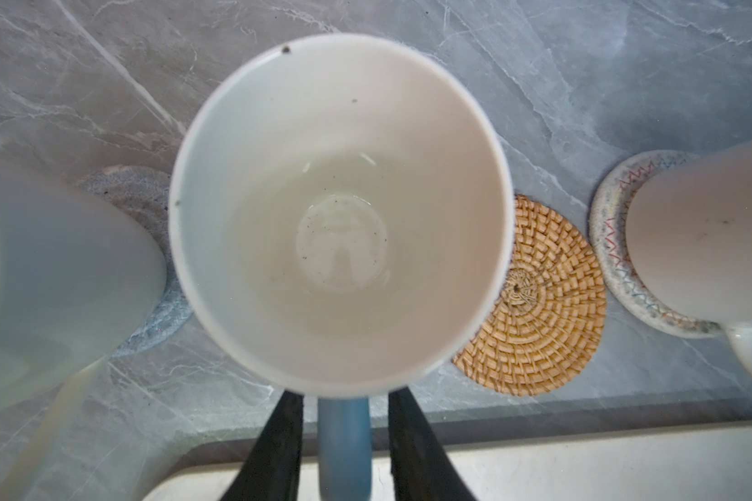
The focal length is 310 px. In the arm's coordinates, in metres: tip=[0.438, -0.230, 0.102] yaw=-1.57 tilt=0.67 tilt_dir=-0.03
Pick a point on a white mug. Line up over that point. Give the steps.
White mug: at (44, 274)
Where the gripper would land: (344, 399)
Offset right in the image: about -0.089 m
Offset up in the image: about 0.035 m
Image right, in the arm's axes = (cos(yaw), sin(yaw)) = (cos(-1.57), sin(-1.57)) = (0.001, -1.000)
Image up, in the arm's axes = (-sin(yaw), cos(yaw)) = (1.000, 0.001)
Move = offset right * image right + offset up * image up = -0.089 * (0.001, -1.000) + 0.035 * (1.000, 0.001) = (0.035, 0.089) m
Target = tip + move = (0.438, -0.230) + (0.035, 0.089) = (0.473, -0.141) m
Distance to move = sqrt(0.035^2 + 0.089^2) = 0.096 m
Lined up before moving (within 0.02 m)? 0.096 >= 0.02, so no
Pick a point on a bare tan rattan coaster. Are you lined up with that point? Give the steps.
Bare tan rattan coaster: at (532, 346)
Where the gripper would land: (344, 399)
Offset right in the image: about 0.109 m
Offset up in the image: about 0.001 m
Image right, in the arm's axes = (cos(yaw), sin(yaw)) = (cos(-1.57), sin(-1.57)) = (0.001, -1.000)
Image up, in the arm's axes = (-sin(yaw), cos(yaw)) = (1.000, 0.001)
Move = offset right * image right + offset up * image up = 0.109 * (0.001, -1.000) + 0.001 * (1.000, 0.001) = (0.001, -0.109) m
Target = tip + move = (0.438, -0.230) + (0.001, -0.109) = (0.439, -0.339) m
Distance to move = sqrt(0.001^2 + (-0.109)^2) = 0.109 m
Lined up (within 0.02 m)? 0.109 >= 0.02, so no
